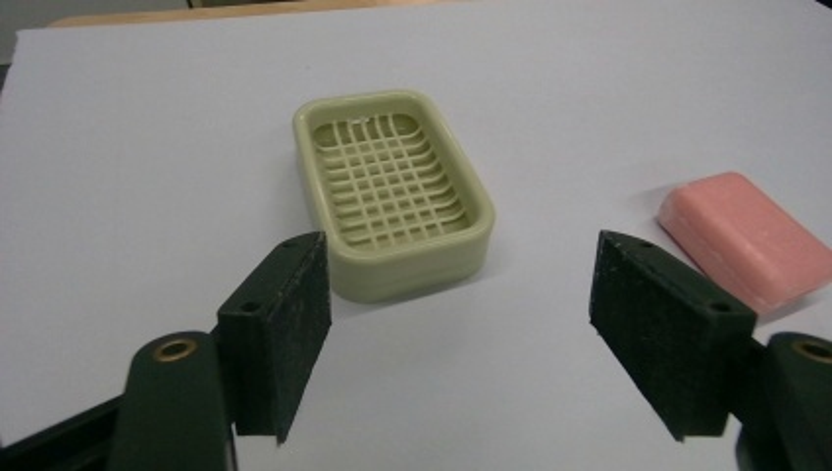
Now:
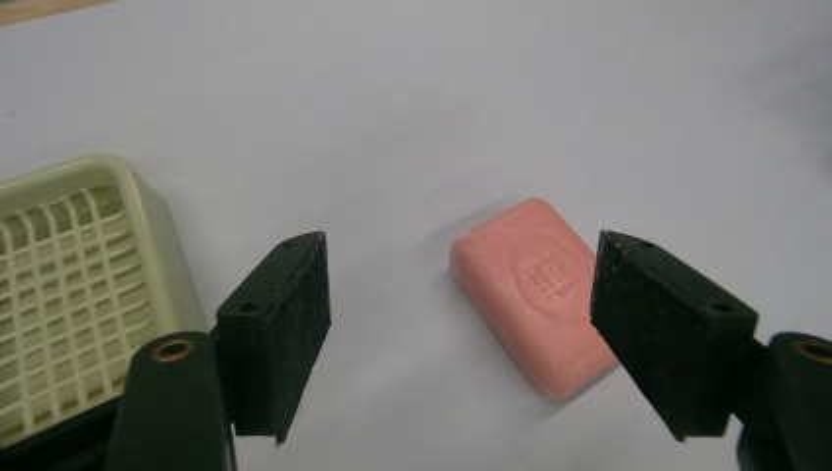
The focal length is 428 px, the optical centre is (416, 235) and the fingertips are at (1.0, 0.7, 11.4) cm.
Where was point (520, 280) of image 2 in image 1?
[732, 220]
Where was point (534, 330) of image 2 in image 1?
[749, 253]
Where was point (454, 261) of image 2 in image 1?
[669, 206]
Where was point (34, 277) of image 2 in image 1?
[362, 162]
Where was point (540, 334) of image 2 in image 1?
[755, 256]
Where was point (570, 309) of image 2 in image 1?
[776, 243]
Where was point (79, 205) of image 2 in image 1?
[381, 123]
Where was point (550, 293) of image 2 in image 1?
[758, 231]
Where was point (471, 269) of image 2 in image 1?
[690, 209]
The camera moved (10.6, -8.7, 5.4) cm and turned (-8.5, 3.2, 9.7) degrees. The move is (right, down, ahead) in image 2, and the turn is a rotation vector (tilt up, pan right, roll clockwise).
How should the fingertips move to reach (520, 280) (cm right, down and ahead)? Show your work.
Same point in image 1: (732, 220)
Lens distortion: small
Corrected for the turn = (732, 220) rotated by (8.5, -3.2, -9.7) degrees = (692, 107)
Shift in y = 107 - 280 = -173 px
Pixels from centre = 107 - 235 = -128 px
Depth = (focal length * move down - pixels from centre * move ahead) / shift = (428 * (-8.7) - (-128) * 5.4) / (-173) = (-3723.6 - (-691.2)) / (-173) = -3032.4 / (-173) = 17.5 cm
Right of the camera = (x - centre x) * depth / focal length = (520 - 416) * 17.5 / 428 = 4.3 cm
Down from the camera = (y - centre y) * depth / focal length = (280 - 235) * 17.5 / 428 = 1.8 cm
From the fingertips = (right, down, depth) - fingertips = (4.3, 1.8, 17.5) - (1.0, 0.7, 11.4) = (3.3, 1.1, 6.1) cm
Would closing now pinch that exact spot? no
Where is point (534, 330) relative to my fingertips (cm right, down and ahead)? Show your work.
Same point in image 1: (749, 253)
Lens distortion: small
Corrected for the turn = (749, 253) rotated by (8.5, -3.2, -9.7) degrees = (710, 137)
Shift in y = 137 - 330 = -193 px
Pixels from centre = 137 - 235 = -98 px
Depth = (focal length * move down - pixels from centre * move ahead) / shift = (428 * (-8.7) - (-98) * 5.4) / (-193) = (-3723.6 - (-529.2)) / (-193) = -3194.4 / (-193) = 16.6 cm
Right of the camera = (x - centre x) * depth / focal length = (534 - 416) * 16.6 / 428 = 4.6 cm
Down from the camera = (y - centre y) * depth / focal length = (330 - 235) * 16.6 / 428 = 3.7 cm
From the fingertips = (right, down, depth) - fingertips = (4.6, 3.7, 16.6) - (1.0, 0.7, 11.4) = (3.6, 3.0, 5.2) cm
Would closing now pinch that exact spot? no
